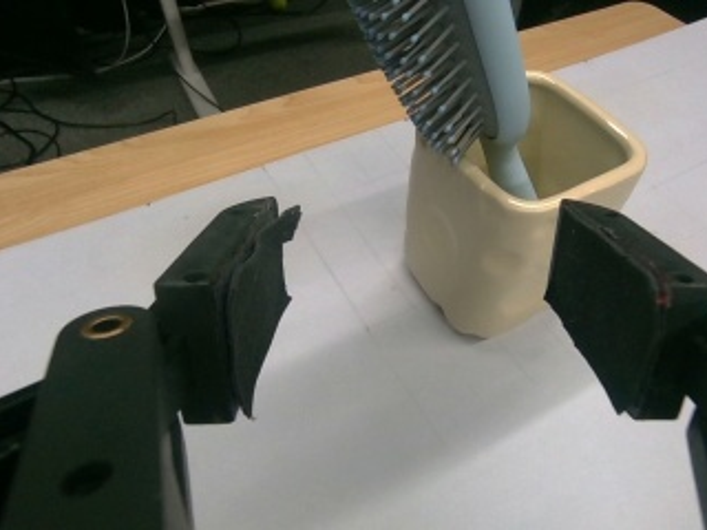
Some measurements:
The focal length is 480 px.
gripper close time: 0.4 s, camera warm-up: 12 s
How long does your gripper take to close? 0.4 s
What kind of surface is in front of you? A wood-edged table with a white covering
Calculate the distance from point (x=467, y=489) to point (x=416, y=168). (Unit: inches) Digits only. 5.9
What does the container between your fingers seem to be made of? It looks like glazed ceramic.
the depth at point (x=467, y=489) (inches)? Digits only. 8.5
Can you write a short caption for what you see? A blue hairbrush stands in a cream-coloured pot between two dark gripper fingers.
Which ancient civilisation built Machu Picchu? Machu Picchu was built by the Inca in the 15th century.
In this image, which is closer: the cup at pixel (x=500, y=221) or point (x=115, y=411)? point (x=115, y=411)
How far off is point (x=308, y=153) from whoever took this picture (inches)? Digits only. 14.0
